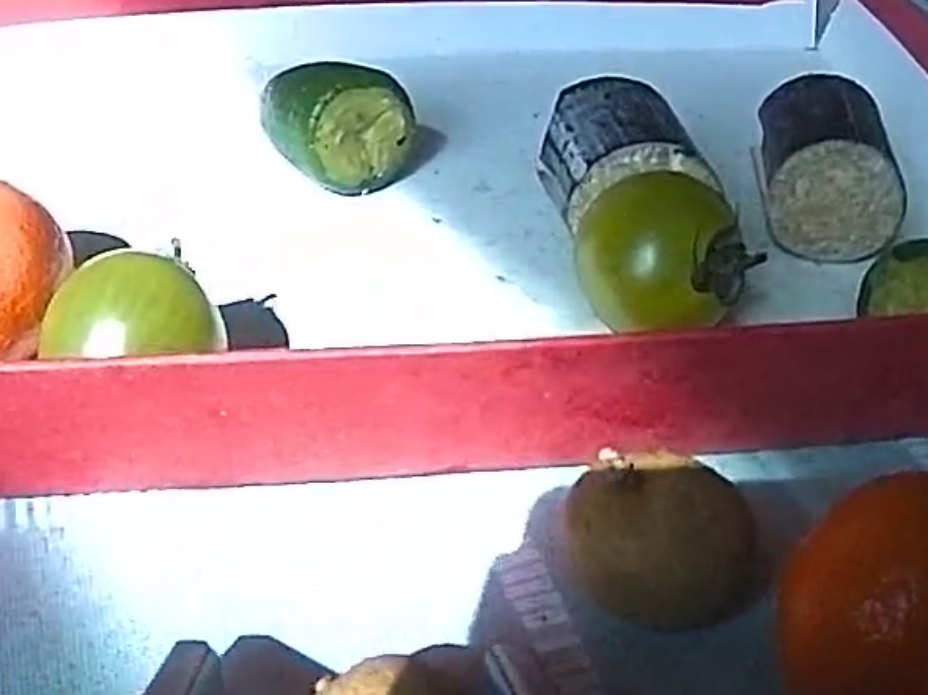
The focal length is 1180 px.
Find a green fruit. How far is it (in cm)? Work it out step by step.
Location: (118, 305)
Opposite edges: (49, 305), (208, 300)
Size in the image = √((208 − 49)² + (305 − 300)²) = 159 px
Actual size ≈ 2.8 cm
Depth = focal length × actual size / size in the image = 1180 × 2.8 / 159 = 20.8 cm
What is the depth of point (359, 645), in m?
0.179
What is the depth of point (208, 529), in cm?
20.0
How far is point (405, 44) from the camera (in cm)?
34.1
